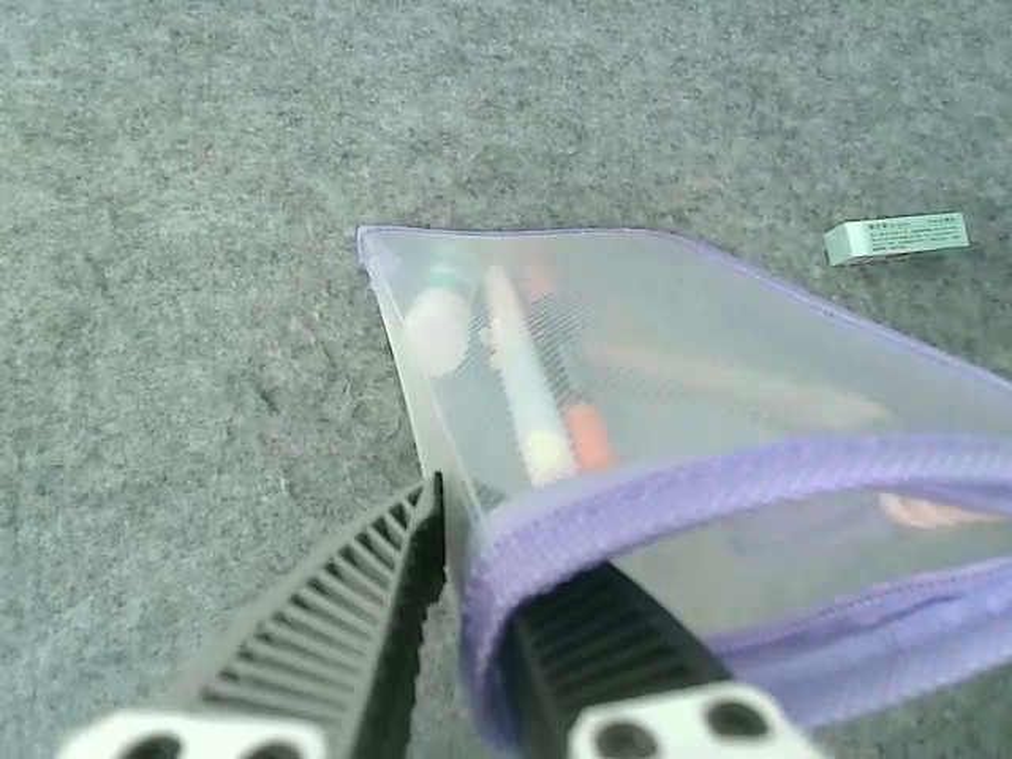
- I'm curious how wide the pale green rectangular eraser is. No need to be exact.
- ~17 millimetres
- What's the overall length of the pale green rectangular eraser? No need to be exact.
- ~62 millimetres
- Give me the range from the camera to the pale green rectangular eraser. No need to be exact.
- ~309 millimetres
